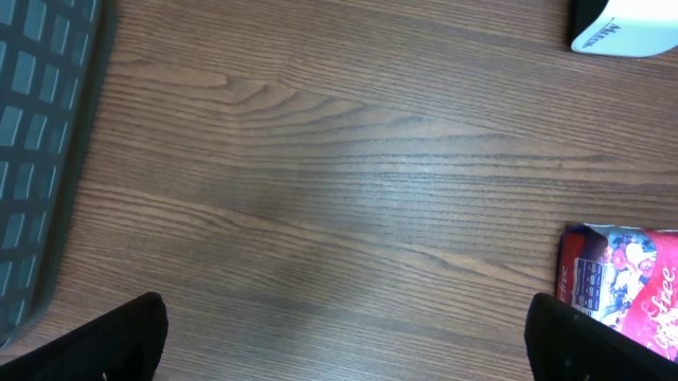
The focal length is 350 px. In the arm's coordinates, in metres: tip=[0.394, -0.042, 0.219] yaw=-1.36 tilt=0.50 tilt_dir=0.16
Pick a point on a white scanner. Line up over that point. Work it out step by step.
White scanner: pixel (627, 28)
Spot straight below the gripper: (331, 237)
Offset right in the image ~ 0.242 m
Offset up in the image ~ 0.179 m
Image right, in the arm's axes = (cos(yaw), sin(yaw)) = (cos(-1.36), sin(-1.36)) = (0.209, -0.978)
Image up, in the arm's axes = (-sin(yaw), cos(yaw)) = (0.978, 0.209)
Move = offset right * image right + offset up * image up = 0.242 * (0.209, -0.978) + 0.179 * (0.978, 0.209) = (0.226, -0.199) m
Target = tip + move = (0.394, -0.042) + (0.226, -0.199) = (0.620, -0.241) m
Length of the move = sqrt(0.226**2 + (-0.199)**2) = 0.301 m
Already lined up (within 0.02 m)? 0.301 >= 0.02, so no
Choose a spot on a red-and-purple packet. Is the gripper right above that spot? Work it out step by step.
Red-and-purple packet: pixel (618, 279)
Spot straight below the gripper: (331, 237)
Offset right in the image ~ 0.223 m
Offset up in the image ~ -0.025 m
Image right, in the arm's axes = (cos(yaw), sin(yaw)) = (cos(-1.36), sin(-1.36)) = (0.209, -0.978)
Image up, in the arm's axes = (-sin(yaw), cos(yaw)) = (0.978, 0.209)
Move = offset right * image right + offset up * image up = 0.223 * (0.209, -0.978) + (-0.025) * (0.978, 0.209) = (0.022, -0.223) m
Target = tip + move = (0.394, -0.042) + (0.022, -0.223) = (0.416, -0.265) m
Length of the move = sqrt(0.022**2 + (-0.223)**2) = 0.224 m
Lined up (within 0.02 m)? 0.224 >= 0.02, so no
